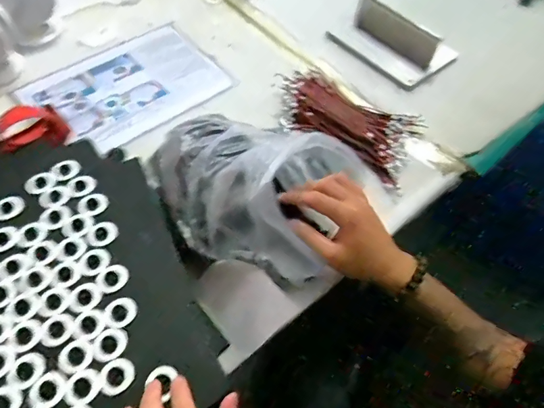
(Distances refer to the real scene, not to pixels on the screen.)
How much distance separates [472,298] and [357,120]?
372 millimetres

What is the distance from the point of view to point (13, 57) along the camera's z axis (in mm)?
725

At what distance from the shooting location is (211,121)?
506 millimetres

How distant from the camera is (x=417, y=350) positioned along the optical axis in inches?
18.68

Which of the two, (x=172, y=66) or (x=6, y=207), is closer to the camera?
(x=6, y=207)

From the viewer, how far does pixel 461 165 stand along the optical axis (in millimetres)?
598

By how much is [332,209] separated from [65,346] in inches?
11.67

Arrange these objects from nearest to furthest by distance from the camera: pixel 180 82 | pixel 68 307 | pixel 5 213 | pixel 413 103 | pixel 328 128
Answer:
pixel 68 307, pixel 5 213, pixel 328 128, pixel 180 82, pixel 413 103

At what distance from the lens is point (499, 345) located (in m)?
0.451

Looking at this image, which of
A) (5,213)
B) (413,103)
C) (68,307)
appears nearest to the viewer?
(68,307)

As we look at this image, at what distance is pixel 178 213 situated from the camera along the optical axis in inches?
18.06

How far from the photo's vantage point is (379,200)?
570 mm

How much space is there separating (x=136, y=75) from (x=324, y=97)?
328 mm

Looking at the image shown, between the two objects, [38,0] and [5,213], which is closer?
[5,213]

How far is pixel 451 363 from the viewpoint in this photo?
1.513 feet

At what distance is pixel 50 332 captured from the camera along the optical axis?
14.85 inches

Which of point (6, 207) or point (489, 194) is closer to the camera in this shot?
point (6, 207)

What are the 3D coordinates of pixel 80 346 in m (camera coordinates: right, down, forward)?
(-0.179, 0.133, 0.372)

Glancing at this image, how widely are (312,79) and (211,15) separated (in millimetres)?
286

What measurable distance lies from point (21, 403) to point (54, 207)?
0.667 feet

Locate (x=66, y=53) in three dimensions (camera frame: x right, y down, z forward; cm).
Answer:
(-38.7, -28.4, 75.0)

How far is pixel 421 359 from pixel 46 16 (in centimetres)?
85.7

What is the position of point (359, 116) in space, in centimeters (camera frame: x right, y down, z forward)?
(13.7, -13.6, 61.9)
